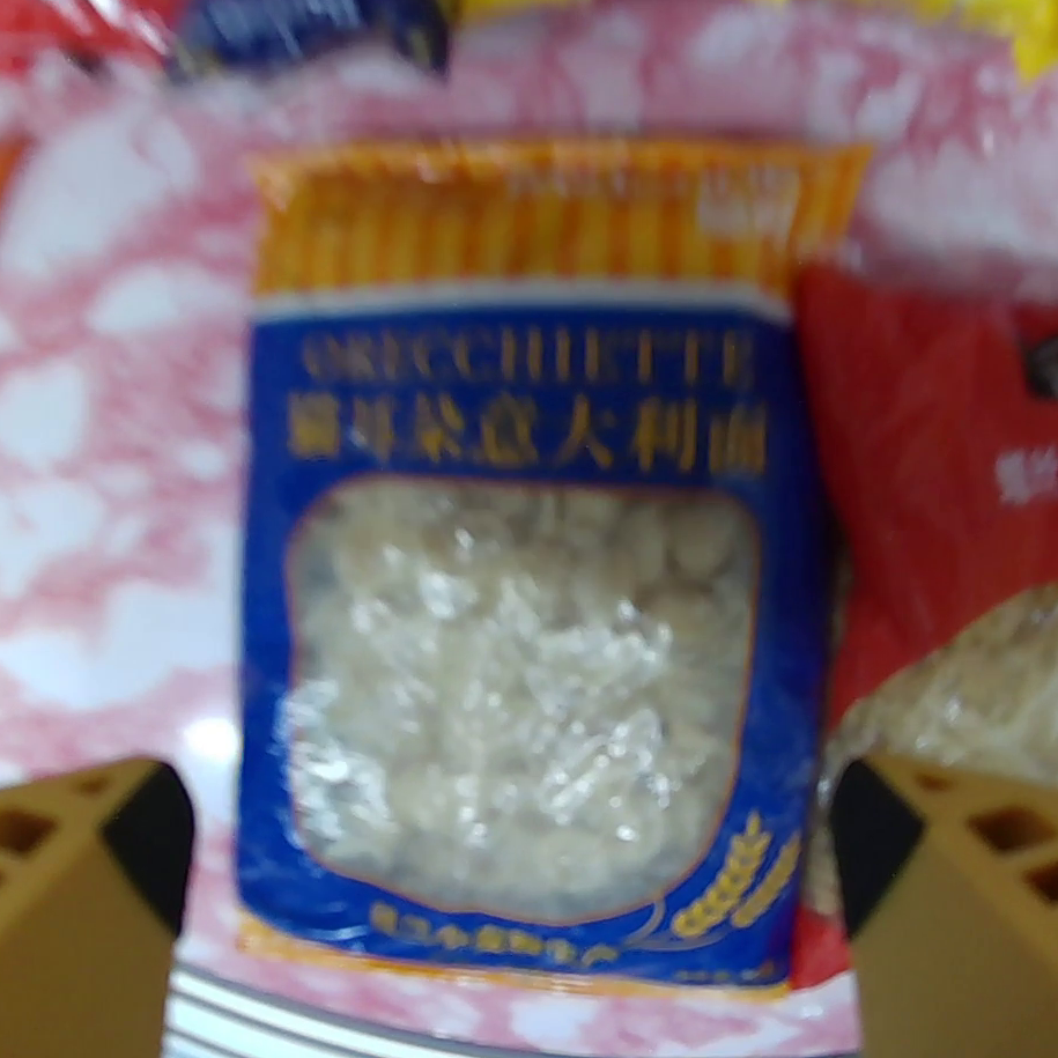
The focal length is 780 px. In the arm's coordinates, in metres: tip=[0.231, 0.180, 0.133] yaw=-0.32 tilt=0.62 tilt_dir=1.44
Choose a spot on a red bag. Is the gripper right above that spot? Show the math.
Red bag: pixel (1021, 532)
Going straight down, the gripper lands at: (573, 691)
Error right in the picture ≈ 0.116 m
Error up in the picture ≈ 0.035 m
Picture right, in the arm's axes = (cos(yaw), sin(yaw)) = (cos(-0.32), sin(-0.32)) = (0.949, -0.315)
Picture up, in the arm's axes = (-sin(yaw), cos(yaw)) = (0.315, 0.949)
Move = error right × picture right + error up × picture up = 0.116 × (0.949, -0.315) + 0.035 × (0.315, 0.949) = (0.121, -0.003) m
Goal = tip + move = (0.231, 0.180) + (0.121, -0.003) = (0.352, 0.177) m
Length of the move = √(0.121² + (-0.003)²) = 0.121 m
Lined up (within 0.02 m)? 0.121 ≥ 0.02, so no
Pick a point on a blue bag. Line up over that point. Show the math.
Blue bag: pixel (512, 578)
Going straight down, the gripper lands at: (573, 691)
Error right in the picture ≈ -0.015 m
Error up in the picture ≈ 0.029 m
Picture right, in the arm's axes = (cos(yaw), sin(yaw)) = (cos(-0.32), sin(-0.32)) = (0.949, -0.315)
Picture up, in the arm's axes = (-sin(yaw), cos(yaw)) = (0.315, 0.949)
Move = error right × picture right + error up × picture up = -0.015 × (0.949, -0.315) + 0.029 × (0.315, 0.949) = (-0.005, 0.032) m
Goal = tip + move = (0.231, 0.180) + (-0.005, 0.032) = (0.226, 0.212) m
Length of the move = √((-0.005)² + 0.032²) = 0.032 m
Already lined up (within 0.02 m)? 0.032 ≥ 0.02, so no
